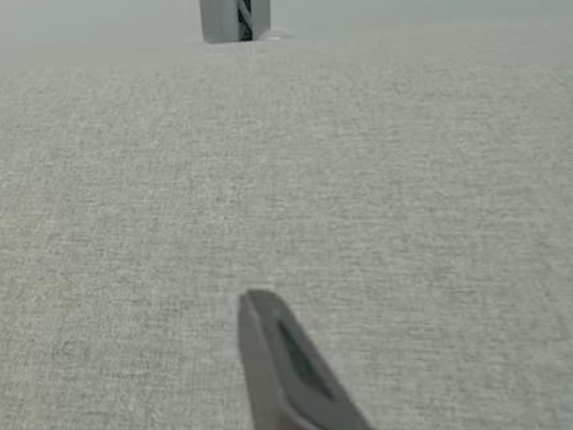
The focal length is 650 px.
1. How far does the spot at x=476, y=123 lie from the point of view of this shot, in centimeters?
Approximately 27.9 cm.
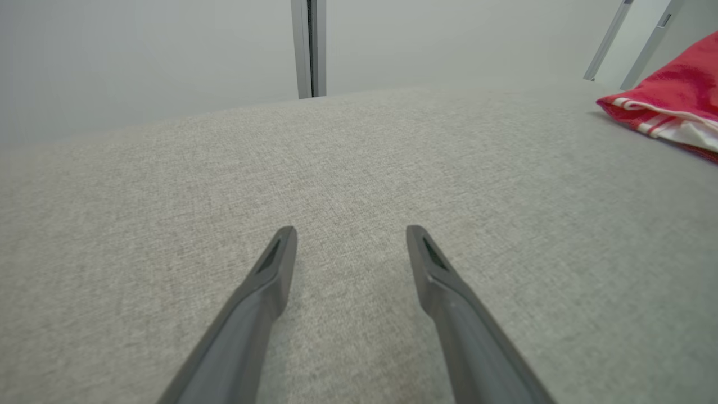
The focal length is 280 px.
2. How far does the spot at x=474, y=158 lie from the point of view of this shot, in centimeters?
Approximately 18.8 cm.
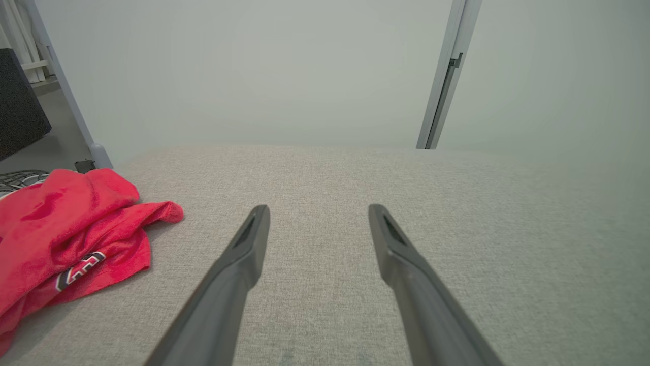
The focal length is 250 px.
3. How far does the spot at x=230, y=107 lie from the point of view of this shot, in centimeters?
Approximately 65.7 cm.
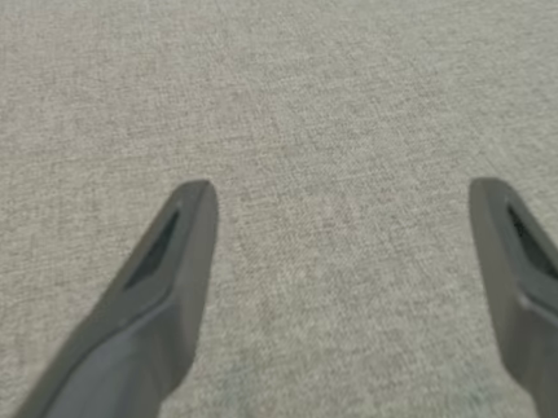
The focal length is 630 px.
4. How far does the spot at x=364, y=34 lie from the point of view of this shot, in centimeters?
Approximately 22.9 cm.
